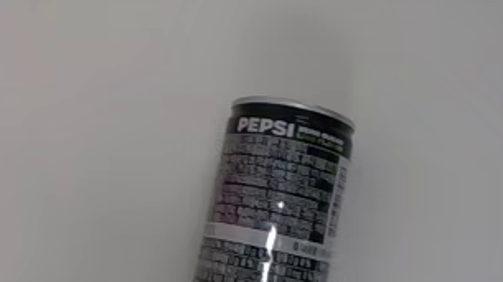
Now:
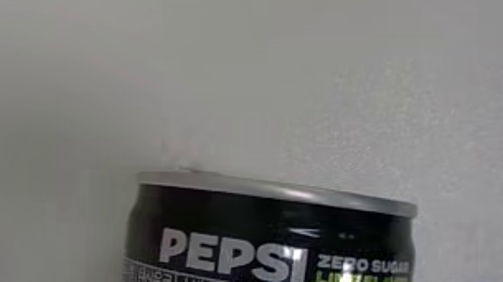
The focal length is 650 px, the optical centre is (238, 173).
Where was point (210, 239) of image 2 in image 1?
[256, 119]
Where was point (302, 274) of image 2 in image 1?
[292, 133]
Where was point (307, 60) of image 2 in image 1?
[319, 64]
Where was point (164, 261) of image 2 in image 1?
[239, 131]
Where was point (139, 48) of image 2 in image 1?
[239, 58]
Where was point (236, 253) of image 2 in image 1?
[266, 124]
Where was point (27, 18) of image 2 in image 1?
[188, 44]
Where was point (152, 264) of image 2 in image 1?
[234, 133]
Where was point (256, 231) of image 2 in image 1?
[275, 116]
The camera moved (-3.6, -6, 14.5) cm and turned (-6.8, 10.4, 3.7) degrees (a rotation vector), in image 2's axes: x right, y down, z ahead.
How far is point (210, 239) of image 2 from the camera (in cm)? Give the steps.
Match in image 1: (256, 119)
Lens distortion: small
Without the rotation = (256, 119) rotated by (6.8, -10.4, -3.7) degrees = (130, 42)
Parallax in y = 42 - 239 = -197 px
Pixels from centre = 42 - 173 = -131 px
Depth = (focal length · move down - pixels from centre · move ahead) / parallax = (650 · (-6) - (-131) · 14.5) / (-197) = (-3900 - (-1899.5)) / (-197) = -2000.5 / (-197) = 10.2 cm
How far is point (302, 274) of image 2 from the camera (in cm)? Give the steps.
Match in image 1: (292, 133)
Lens distortion: small
Without the rotation = (292, 133) rotated by (6.8, -10.4, -3.7) degrees = (168, 55)
Parallax in y = 55 - 274 = -219 px
Pixels from centre = 55 - 173 = -118 px
Depth = (focal length · move down - pixels from centre · move ahead) / parallax = (650 · (-6) - (-118) · 14.5) / (-219) = (-3900 - (-1711)) / (-219) = -2189 / (-219) = 10.0 cm
